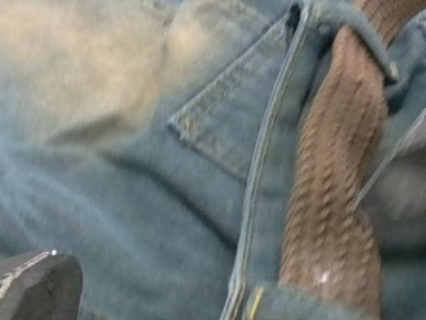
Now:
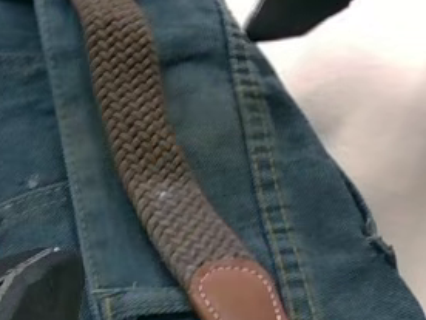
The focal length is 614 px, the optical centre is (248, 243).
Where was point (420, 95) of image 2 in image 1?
out of view
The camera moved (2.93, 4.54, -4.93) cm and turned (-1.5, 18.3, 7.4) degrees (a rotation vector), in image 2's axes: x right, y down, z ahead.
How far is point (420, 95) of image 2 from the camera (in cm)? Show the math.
In image 1: out of view, so can't triangulate
Estimated depth ≈ 36.0 cm
